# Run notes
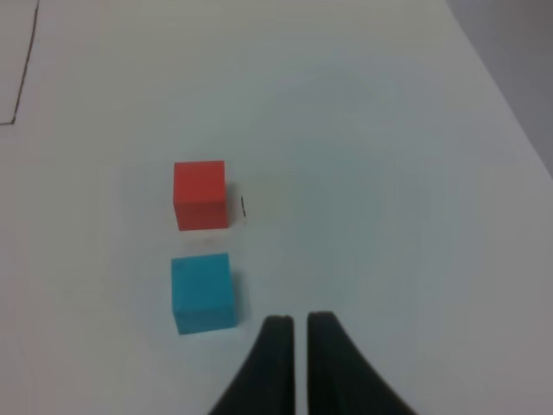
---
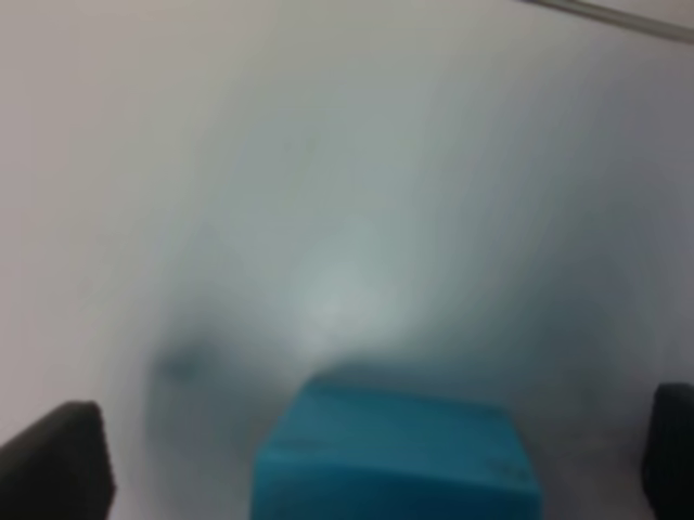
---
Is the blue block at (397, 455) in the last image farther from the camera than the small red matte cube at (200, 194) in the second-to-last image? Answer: nope
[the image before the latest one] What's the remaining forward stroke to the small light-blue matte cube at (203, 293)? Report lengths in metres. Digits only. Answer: 0.200
